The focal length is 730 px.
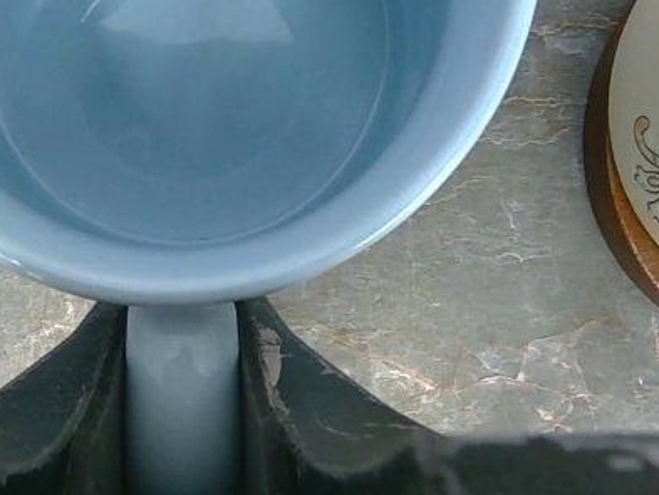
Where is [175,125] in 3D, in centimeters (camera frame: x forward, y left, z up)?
(15.4, 3.4, 2.7)

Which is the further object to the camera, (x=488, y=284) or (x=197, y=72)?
(x=488, y=284)

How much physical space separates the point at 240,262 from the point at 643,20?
0.401 feet

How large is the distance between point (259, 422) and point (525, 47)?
5.42 inches

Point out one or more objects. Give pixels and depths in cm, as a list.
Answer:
- light blue cup (176,15): 14.9 cm

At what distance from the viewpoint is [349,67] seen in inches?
5.77

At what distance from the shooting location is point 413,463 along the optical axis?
0.116ft

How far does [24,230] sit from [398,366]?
12.4cm

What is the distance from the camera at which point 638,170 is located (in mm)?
173

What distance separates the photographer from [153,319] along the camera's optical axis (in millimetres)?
98

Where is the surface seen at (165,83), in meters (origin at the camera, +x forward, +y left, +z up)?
(0.152, 0.036, 0.036)

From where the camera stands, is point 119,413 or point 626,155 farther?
point 626,155

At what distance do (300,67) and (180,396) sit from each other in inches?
3.25

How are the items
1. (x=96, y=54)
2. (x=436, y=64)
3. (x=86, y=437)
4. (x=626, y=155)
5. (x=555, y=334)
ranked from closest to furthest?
(x=86, y=437)
(x=436, y=64)
(x=96, y=54)
(x=626, y=155)
(x=555, y=334)

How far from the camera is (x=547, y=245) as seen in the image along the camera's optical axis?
0.638 ft

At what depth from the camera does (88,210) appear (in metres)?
0.133

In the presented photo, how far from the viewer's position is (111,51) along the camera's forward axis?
5.81 inches

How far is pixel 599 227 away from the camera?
0.196 meters
